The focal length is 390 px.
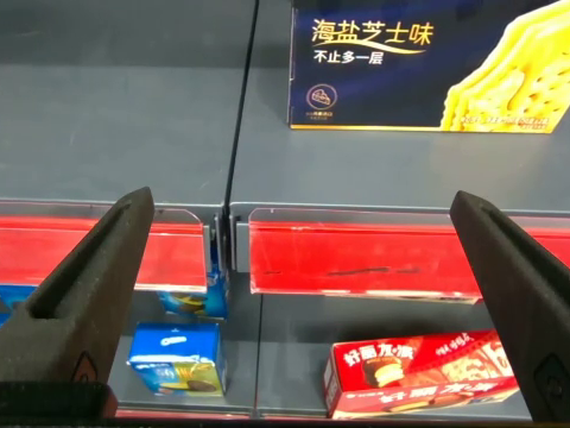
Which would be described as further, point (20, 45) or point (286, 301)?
point (286, 301)

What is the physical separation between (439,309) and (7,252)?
0.58 m

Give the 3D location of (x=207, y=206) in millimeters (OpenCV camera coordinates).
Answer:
(-42, -4, 207)

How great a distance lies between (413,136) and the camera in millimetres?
242

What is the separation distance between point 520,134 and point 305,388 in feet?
1.45

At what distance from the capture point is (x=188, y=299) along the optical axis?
0.54 meters

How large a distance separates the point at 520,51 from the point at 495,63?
1.2cm

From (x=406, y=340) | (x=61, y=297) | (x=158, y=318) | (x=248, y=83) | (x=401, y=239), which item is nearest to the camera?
(x=61, y=297)

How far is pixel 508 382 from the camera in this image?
18.70 inches

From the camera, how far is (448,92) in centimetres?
22.4

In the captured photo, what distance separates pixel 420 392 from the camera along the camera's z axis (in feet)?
1.53

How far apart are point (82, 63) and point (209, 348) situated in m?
0.33

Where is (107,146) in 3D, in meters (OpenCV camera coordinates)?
(-0.109, -0.041, 0.234)

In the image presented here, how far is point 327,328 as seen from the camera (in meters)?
0.60

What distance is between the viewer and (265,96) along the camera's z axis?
0.27m

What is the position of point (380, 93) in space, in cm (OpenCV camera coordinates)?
(5.5, -7.0, 22.5)

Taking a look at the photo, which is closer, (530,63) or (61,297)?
(61,297)

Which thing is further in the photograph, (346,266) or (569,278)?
(346,266)

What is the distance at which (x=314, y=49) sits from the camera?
0.675 feet

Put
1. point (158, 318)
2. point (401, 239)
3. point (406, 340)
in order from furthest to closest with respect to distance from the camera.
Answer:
point (158, 318), point (406, 340), point (401, 239)

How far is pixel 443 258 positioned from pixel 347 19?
5.23 inches

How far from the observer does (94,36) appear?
31.4 cm
